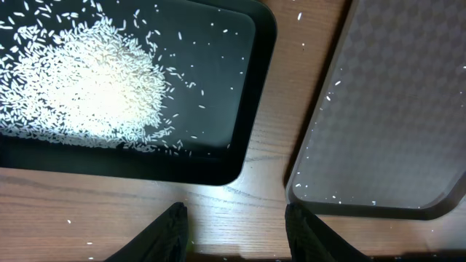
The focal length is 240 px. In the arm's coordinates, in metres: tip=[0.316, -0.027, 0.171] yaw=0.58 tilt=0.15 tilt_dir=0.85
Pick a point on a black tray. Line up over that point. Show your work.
Black tray: pixel (220, 123)
Where the gripper would land: (210, 96)
Offset right in the picture: about 0.011 m
Offset up in the picture: about -0.032 m
Picture right, in the arm's axes = (cos(yaw), sin(yaw)) = (cos(0.58), sin(0.58)) = (0.836, 0.548)
Picture up, in the arm's axes = (-sin(yaw), cos(yaw)) = (-0.548, 0.836)
Move = offset right * picture right + offset up * picture up = 0.011 * (0.836, 0.548) + (-0.032) * (-0.548, 0.836) = (0.027, -0.021) m
Goal = tip + move = (0.316, -0.027) + (0.027, -0.021) = (0.343, -0.048) m
Length of the move = sqrt(0.027^2 + (-0.021)^2) = 0.034 m
Lined up before the move (within 0.02 m)? 0.034 >= 0.02, so no
